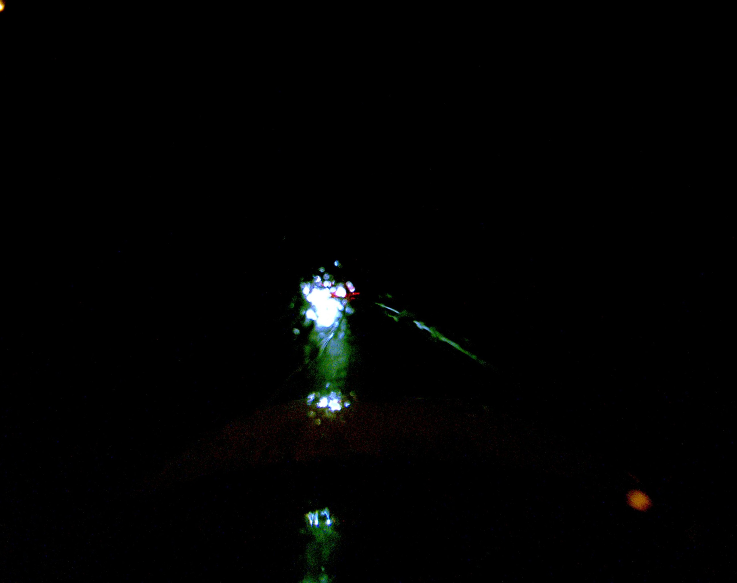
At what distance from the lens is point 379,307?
27938 mm

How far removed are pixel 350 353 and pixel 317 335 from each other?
11.1ft

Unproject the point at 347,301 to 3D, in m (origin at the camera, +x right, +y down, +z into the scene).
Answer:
(-4.73, 2.11, 49.66)

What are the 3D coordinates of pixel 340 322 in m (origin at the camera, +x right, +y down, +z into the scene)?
(-1.69, 1.66, 13.98)

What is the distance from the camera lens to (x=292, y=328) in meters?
12.1

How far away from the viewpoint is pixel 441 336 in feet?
29.5

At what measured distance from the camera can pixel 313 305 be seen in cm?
3272

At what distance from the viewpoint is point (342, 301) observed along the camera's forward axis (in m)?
49.7

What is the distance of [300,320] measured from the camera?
1517cm

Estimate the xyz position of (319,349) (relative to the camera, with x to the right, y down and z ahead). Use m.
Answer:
(-1.51, 1.64, 7.71)

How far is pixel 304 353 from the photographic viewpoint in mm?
6880

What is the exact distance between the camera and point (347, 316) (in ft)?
58.5

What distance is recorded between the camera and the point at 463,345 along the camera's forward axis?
24.1 feet

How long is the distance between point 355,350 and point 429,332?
376 centimetres
